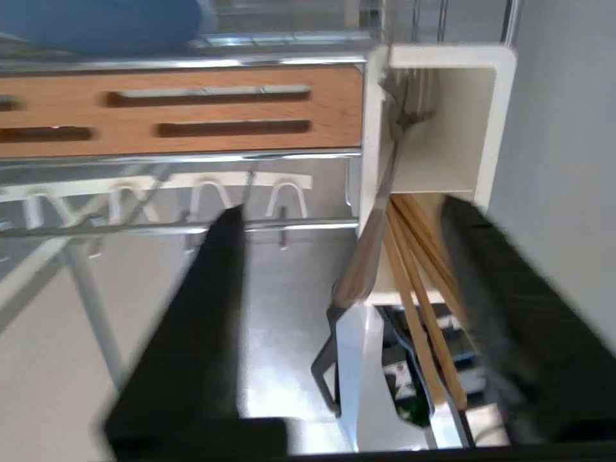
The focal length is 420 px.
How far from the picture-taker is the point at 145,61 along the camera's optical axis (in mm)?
249

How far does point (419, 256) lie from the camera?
0.890ft

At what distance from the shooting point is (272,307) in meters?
1.025

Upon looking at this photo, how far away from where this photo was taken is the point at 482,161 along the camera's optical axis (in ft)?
0.756

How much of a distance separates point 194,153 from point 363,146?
0.352 feet

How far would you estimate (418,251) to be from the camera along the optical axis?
0.899 feet

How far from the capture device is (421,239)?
10.82 inches

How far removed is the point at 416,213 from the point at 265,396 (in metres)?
1.031

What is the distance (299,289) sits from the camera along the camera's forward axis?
1.003 meters

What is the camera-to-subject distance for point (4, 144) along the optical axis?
26.8 cm

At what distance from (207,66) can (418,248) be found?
0.172 metres

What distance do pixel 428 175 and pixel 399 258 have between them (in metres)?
0.056

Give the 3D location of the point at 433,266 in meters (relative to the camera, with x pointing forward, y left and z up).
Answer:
(0.263, -0.080, -0.023)

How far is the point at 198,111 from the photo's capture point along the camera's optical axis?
25.4 cm

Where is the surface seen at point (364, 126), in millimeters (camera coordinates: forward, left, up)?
(234, -32, 59)

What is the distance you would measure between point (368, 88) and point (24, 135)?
22.0 cm

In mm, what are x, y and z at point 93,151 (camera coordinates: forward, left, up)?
(269, 137, 51)

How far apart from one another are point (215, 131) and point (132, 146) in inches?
2.12
